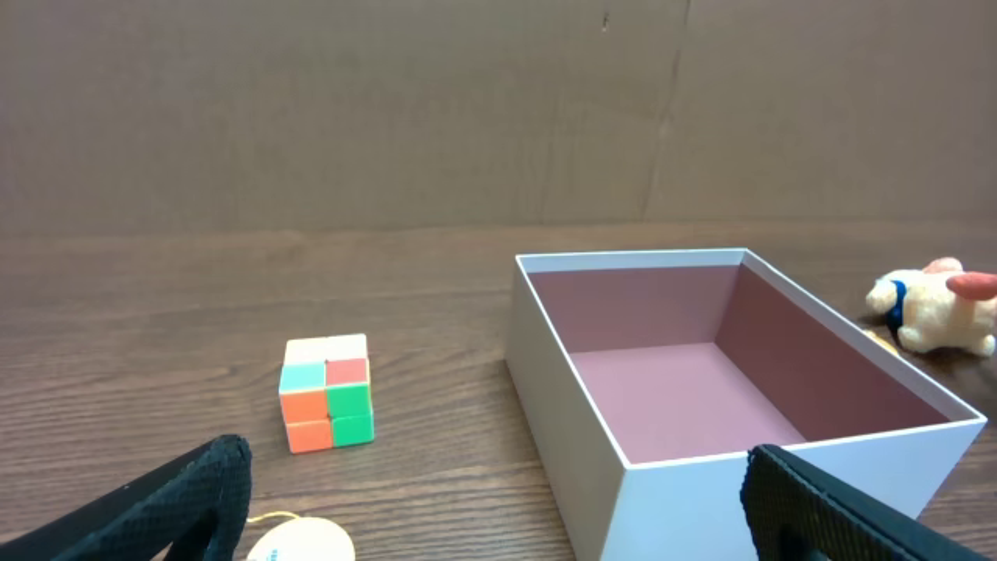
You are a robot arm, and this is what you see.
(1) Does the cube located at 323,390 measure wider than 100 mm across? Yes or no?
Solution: no
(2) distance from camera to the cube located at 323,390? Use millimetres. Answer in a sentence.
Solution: From the viewpoint of this photo, the cube located at 323,390 is 284 mm away.
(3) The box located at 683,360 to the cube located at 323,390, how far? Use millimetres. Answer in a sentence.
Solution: The actual distance between the box located at 683,360 and the cube located at 323,390 is close to 282 mm.
